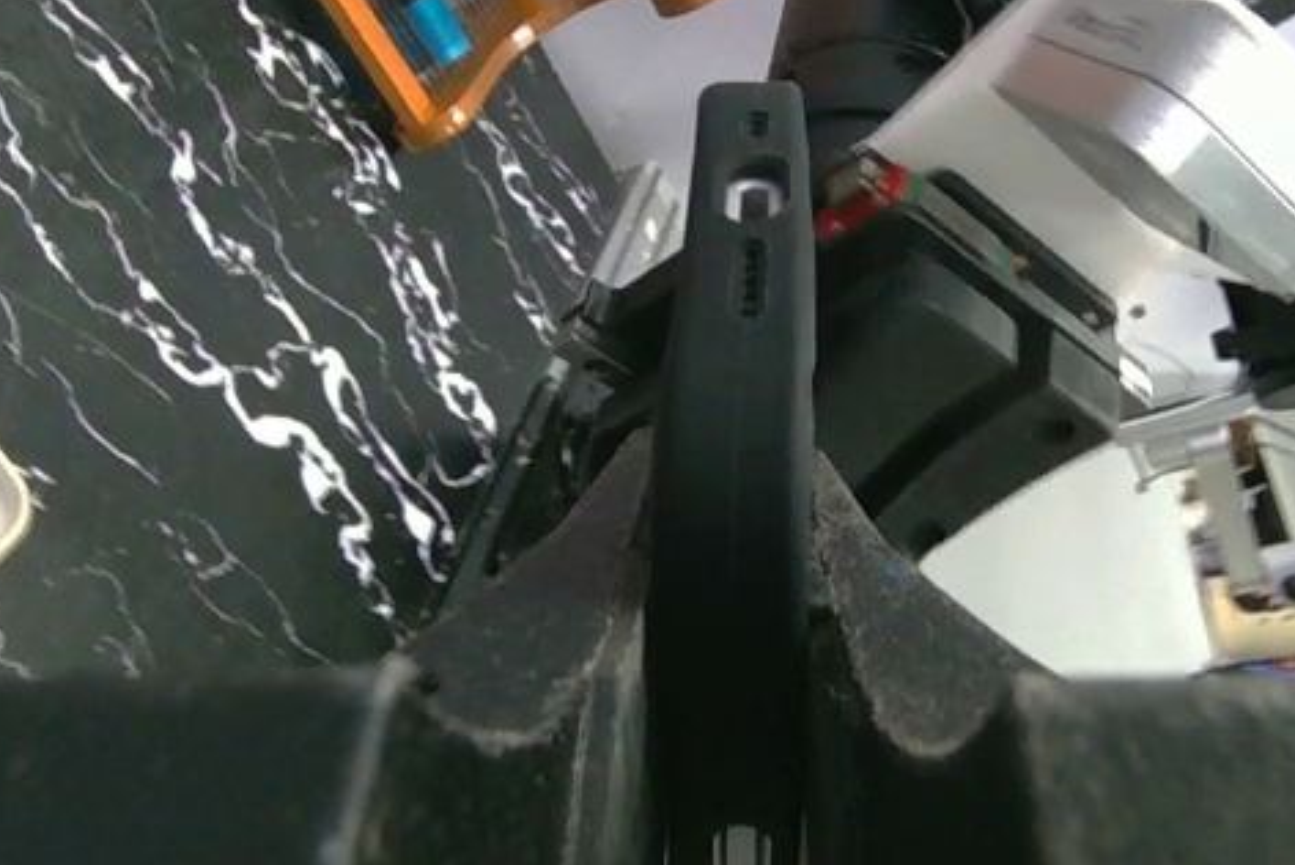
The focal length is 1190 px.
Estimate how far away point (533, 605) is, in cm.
8.7
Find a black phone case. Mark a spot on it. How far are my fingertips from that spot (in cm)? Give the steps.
Where the fingertips would meet: pixel (727, 449), depth: about 14.9 cm
Black phone case: pixel (731, 270), depth: about 10.5 cm
Forward = object depth - fingertip depth = 10.5 - 14.9 = -4.4 cm
Right of the fingertips: about 0.1 cm
Down from the fingertips: about -2.1 cm
Distance = sqrt(forward^2 + right^2 + down^2) = sqrt((-4.4)^2 + 0.1^2 + (-2.1)^2) = 4.9 cm
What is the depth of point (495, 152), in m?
0.664
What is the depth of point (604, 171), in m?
0.788
